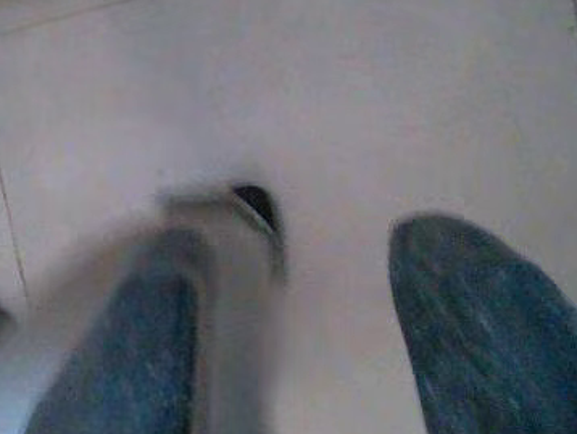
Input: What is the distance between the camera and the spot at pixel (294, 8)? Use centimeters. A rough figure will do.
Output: Estimated at 63 cm.
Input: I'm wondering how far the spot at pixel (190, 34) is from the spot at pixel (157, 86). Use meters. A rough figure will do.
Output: I'd say 0.06 m.
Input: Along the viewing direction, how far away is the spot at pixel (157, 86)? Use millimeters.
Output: About 629 mm.
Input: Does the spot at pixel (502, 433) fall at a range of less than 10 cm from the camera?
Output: Yes.
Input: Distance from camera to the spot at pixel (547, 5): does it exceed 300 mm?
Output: Yes.
